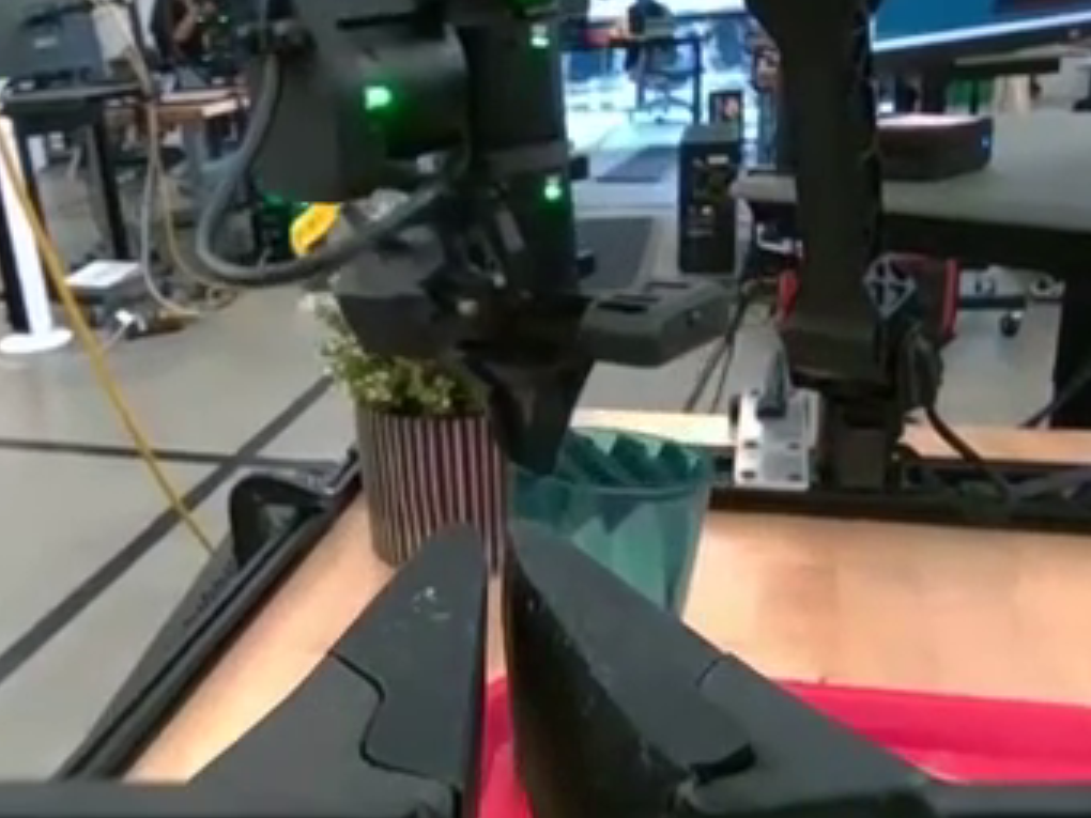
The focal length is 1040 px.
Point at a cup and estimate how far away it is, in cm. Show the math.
Pixel: (624, 495)
Opposite edges: (511, 473), (697, 535)
Size in the image = √((697 - 511)² + (535 - 473)²) = 196 px
True size ≈ 8.7 cm
Distance = focal length × true size / size in the image = 1040 × 8.7 / 196 = 46.2 cm
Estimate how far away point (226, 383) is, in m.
3.757
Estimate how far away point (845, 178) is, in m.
0.605
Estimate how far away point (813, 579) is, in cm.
65.8
